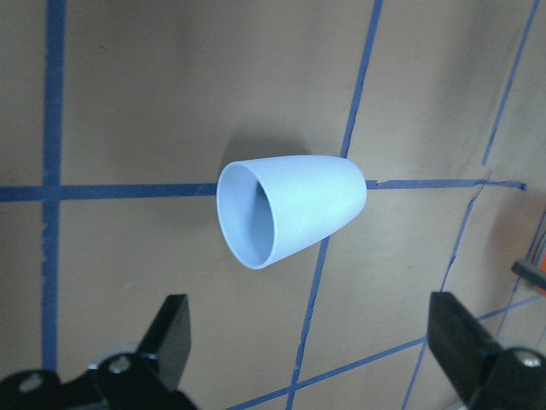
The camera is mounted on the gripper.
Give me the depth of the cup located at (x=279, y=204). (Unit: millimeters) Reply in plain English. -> The cup located at (x=279, y=204) lies at roughly 276 millimeters from the camera.
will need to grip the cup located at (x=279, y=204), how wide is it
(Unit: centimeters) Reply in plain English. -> From the image, the width of the cup located at (x=279, y=204) is estimated at 7.4 centimeters.
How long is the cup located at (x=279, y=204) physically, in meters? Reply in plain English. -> The actual length of the cup located at (x=279, y=204) is close to 0.123 meters.
